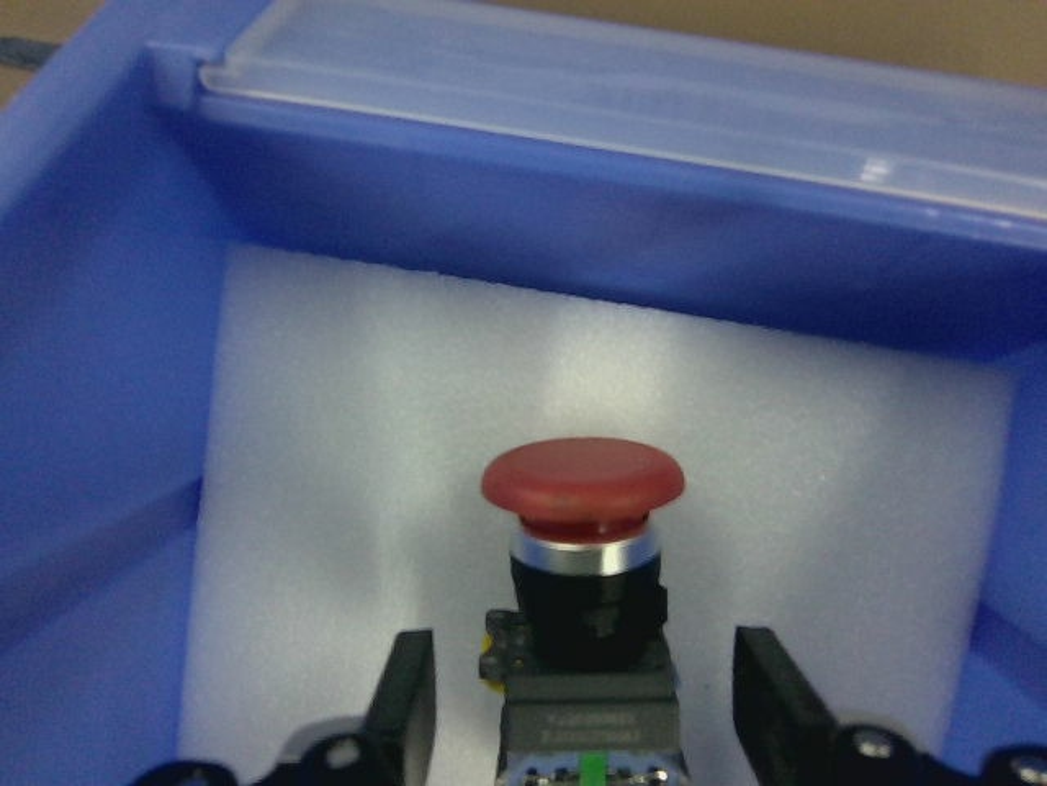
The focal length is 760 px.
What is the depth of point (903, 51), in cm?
18.1
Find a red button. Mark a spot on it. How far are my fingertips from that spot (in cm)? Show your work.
Where the fingertips would meet: pixel (584, 672), depth ≈ 16.0 cm
Red button: pixel (579, 490), depth ≈ 13.7 cm
Forward = object depth − fingertip depth = 13.7 − 16.0 = -2.3 cm
Right of the fingertips ≈ -0.2 cm
Down from the fingertips ≈ -4.2 cm
Distance = √(forward² + right² + down²) = √((-2.3)² + (-0.2)² + (-4.2)²) = 4.8 cm
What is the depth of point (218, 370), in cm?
16.5
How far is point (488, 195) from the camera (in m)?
0.14
